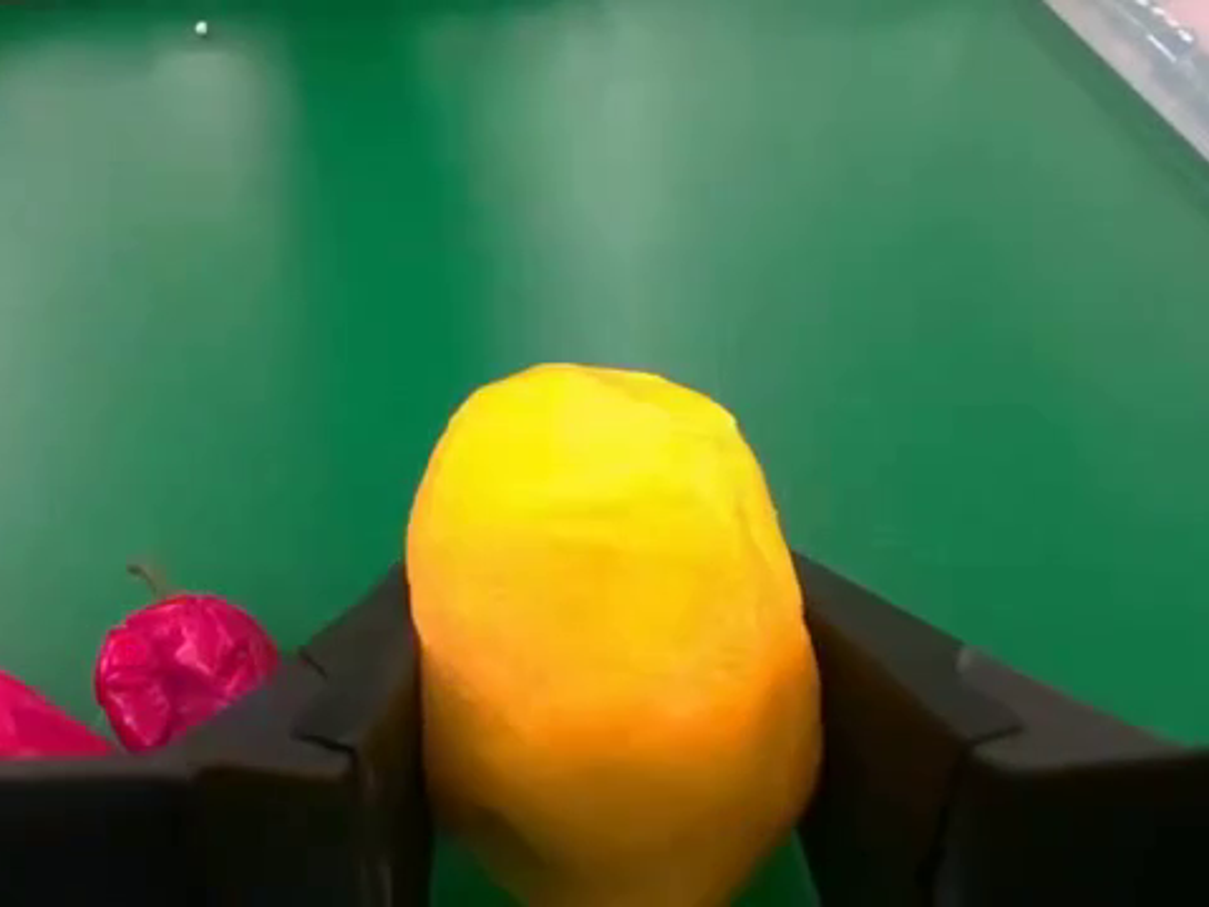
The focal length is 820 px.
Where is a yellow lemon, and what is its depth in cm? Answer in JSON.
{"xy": [618, 666], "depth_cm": 7.5}
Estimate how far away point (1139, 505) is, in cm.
12.8
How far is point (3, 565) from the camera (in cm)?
13.9
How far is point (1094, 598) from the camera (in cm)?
11.9
